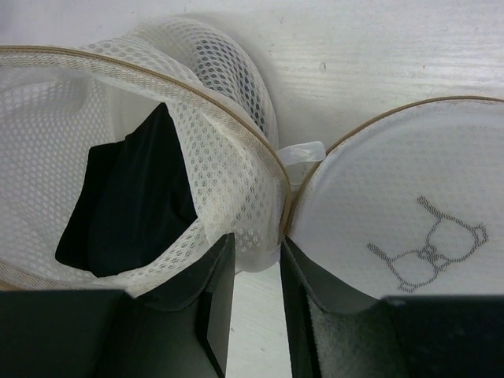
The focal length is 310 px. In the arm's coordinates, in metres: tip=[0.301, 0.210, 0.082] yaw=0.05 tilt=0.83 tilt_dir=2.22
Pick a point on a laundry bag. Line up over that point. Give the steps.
Laundry bag: at (229, 181)
Going straight down, the gripper lands at: (255, 231)
Offset right in the picture ≈ -0.012 m
Offset up in the picture ≈ 0.024 m
Picture right, in the arm's axes = (cos(yaw), sin(yaw)) = (cos(0.05), sin(0.05)) = (0.999, 0.050)
Picture up, in the arm's axes = (-sin(yaw), cos(yaw)) = (-0.050, 0.999)
Move = offset right × picture right + offset up × picture up = -0.012 × (0.999, 0.050) + 0.024 × (-0.050, 0.999) = (-0.013, 0.023) m
Goal = tip + move = (0.301, 0.210) + (-0.013, 0.023) = (0.288, 0.233) m
Distance to move = √((-0.013)² + 0.023²) = 0.026 m
Lined up before the move (within 0.02 m)? 0.026 ≥ 0.02, so no
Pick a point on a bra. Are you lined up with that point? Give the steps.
Bra: at (125, 205)
Going straight down, the gripper lands at: (255, 231)
Offset right in the picture ≈ -0.098 m
Offset up in the picture ≈ 0.000 m
Picture right, in the arm's axes = (cos(yaw), sin(yaw)) = (cos(0.05), sin(0.05)) = (0.999, 0.050)
Picture up, in the arm's axes = (-sin(yaw), cos(yaw)) = (-0.050, 0.999)
Move = offset right × picture right + offset up × picture up = -0.098 × (0.999, 0.050) + 0.000 × (-0.050, 0.999) = (-0.098, -0.005) m
Goal = tip + move = (0.301, 0.210) + (-0.098, -0.005) = (0.203, 0.205) m
Distance to move = √((-0.098)² + (-0.005)²) = 0.098 m
Lined up (within 0.02 m)? 0.098 ≥ 0.02, so no
